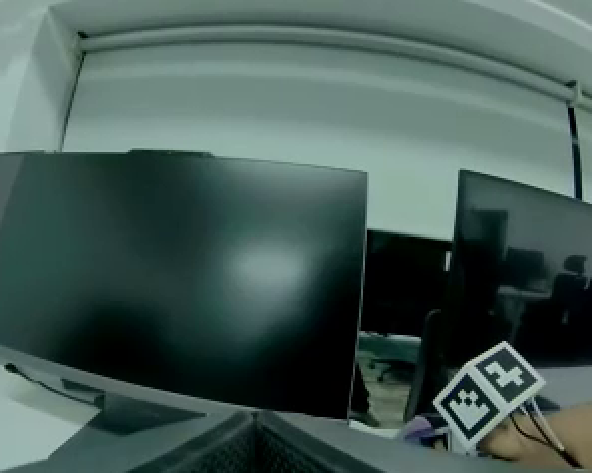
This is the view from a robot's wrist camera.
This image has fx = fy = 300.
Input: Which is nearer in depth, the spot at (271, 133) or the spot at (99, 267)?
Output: The spot at (99, 267)
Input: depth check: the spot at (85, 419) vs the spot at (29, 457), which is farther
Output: The spot at (85, 419)
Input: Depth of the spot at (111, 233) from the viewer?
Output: Approximately 36.7 centimeters
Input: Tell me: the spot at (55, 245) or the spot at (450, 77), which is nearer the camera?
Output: The spot at (55, 245)
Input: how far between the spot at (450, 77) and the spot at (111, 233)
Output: Approximately 107.4 centimeters
